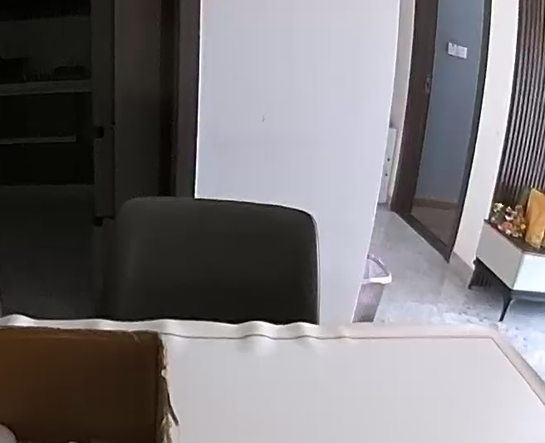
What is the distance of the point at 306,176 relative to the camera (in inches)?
63.44

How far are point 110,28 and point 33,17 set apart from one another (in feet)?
6.22

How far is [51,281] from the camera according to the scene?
214.5 centimetres

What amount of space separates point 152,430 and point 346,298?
140.2cm

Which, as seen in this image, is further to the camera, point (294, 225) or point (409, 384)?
point (294, 225)

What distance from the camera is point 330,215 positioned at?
1.68 meters

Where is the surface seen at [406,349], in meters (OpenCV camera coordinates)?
(0.212, 0.184, 0.753)

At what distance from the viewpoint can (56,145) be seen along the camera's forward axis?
3129 mm

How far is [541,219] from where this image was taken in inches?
95.30

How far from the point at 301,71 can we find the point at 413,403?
1.08 meters

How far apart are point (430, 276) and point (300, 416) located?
248.3 cm

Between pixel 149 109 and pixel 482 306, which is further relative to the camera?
pixel 482 306

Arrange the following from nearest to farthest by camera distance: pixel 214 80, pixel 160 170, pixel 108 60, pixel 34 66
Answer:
1. pixel 214 80
2. pixel 108 60
3. pixel 160 170
4. pixel 34 66

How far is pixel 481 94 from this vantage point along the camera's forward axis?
279.7 cm

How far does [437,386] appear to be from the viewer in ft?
2.22

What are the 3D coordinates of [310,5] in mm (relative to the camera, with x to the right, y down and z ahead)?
(143, -631, 1417)

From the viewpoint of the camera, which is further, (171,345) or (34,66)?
(34,66)

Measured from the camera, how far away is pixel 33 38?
299.3cm

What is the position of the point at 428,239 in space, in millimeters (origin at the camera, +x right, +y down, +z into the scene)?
(1093, 90, 3467)

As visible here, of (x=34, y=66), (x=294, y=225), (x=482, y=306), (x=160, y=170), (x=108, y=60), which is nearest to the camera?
(x=294, y=225)

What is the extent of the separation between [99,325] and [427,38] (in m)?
3.59

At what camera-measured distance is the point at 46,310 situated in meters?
1.93

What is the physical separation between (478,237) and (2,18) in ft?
10.52
